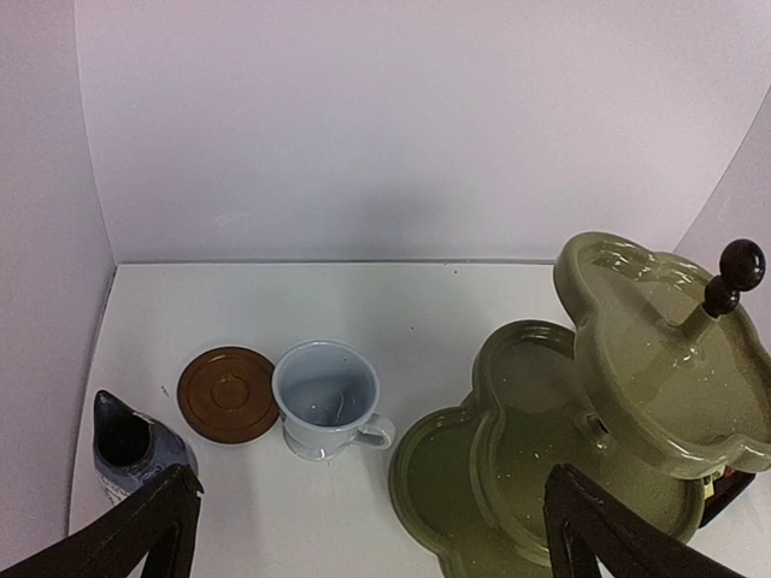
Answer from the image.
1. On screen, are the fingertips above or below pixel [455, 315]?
below
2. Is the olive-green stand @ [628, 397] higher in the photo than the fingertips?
yes
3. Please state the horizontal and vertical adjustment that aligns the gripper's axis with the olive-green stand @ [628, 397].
right by 11.5 cm, down by 2.6 cm
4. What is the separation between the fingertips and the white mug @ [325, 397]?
about 29.0 cm
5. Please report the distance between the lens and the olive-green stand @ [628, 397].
about 15.5 cm
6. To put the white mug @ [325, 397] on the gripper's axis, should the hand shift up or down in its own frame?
down
